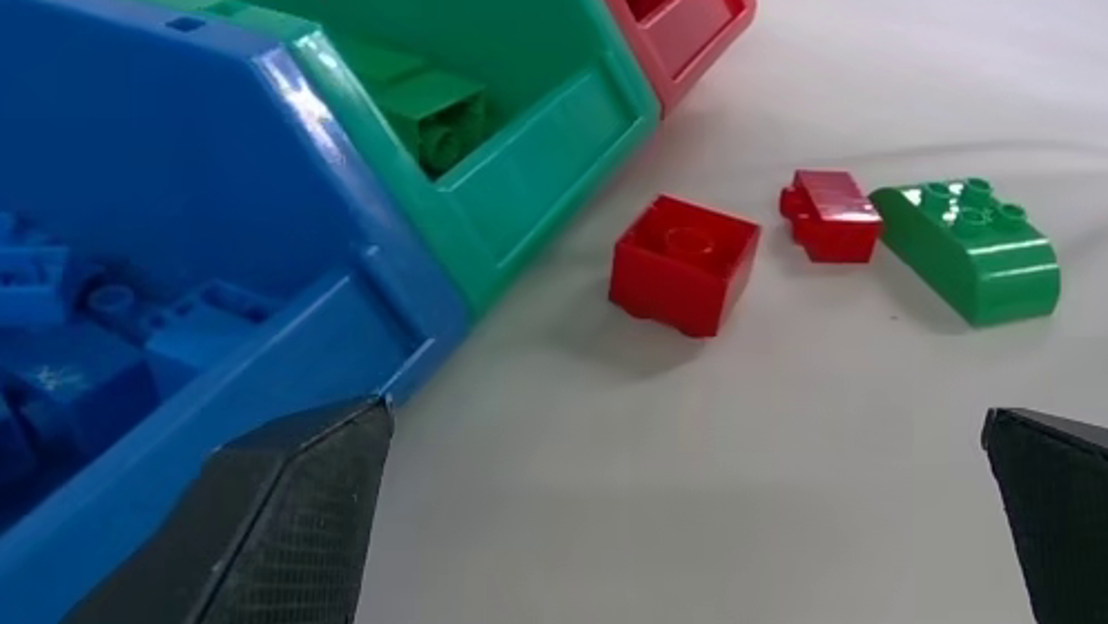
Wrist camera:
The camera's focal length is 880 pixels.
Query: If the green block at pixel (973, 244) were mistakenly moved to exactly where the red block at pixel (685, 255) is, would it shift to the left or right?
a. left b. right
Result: a.
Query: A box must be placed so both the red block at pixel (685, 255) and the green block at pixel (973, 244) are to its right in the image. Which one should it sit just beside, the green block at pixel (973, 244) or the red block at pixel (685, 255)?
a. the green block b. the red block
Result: b.
